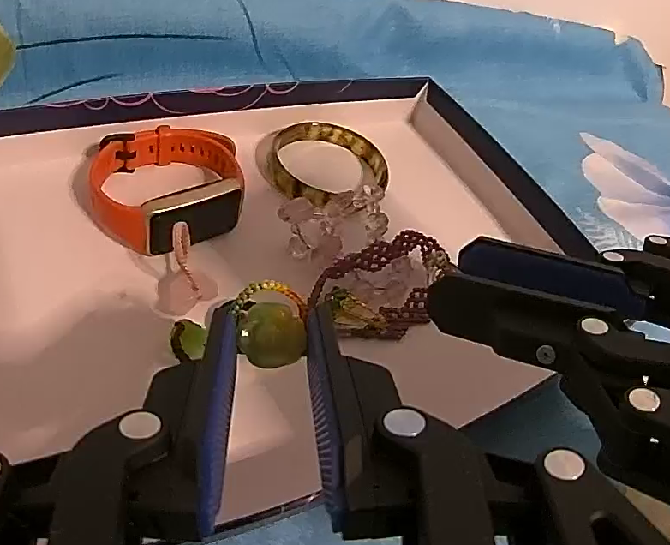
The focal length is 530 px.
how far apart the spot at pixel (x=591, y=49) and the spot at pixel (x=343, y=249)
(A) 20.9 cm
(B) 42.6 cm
(B)

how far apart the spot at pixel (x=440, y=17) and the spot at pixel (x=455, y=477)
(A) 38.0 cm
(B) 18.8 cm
(A)

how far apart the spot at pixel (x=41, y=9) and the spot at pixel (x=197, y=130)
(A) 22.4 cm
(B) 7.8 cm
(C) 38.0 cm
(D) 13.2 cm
(D)

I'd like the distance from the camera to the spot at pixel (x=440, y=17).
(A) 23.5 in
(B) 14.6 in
(B)

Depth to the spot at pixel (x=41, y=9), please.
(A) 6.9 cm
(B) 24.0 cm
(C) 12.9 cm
(B)

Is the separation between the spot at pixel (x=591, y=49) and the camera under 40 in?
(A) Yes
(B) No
(A)

